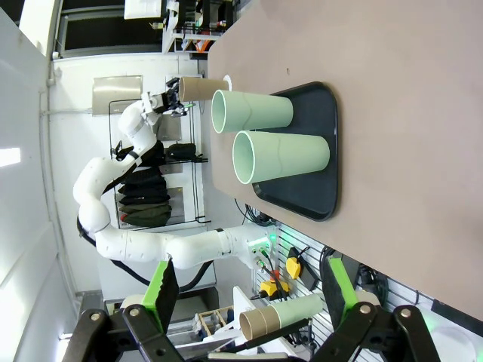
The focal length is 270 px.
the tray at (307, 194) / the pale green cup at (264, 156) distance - 18.6 centimetres.
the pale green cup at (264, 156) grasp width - 7.0 centimetres.
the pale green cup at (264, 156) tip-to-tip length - 17.3 centimetres.
